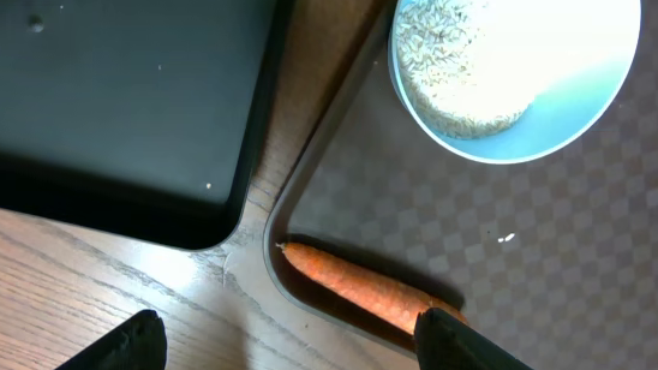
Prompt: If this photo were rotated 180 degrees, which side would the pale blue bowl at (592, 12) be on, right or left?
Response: left

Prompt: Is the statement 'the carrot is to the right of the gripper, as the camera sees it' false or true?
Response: true

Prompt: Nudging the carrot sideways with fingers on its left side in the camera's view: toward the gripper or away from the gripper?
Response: away from the gripper

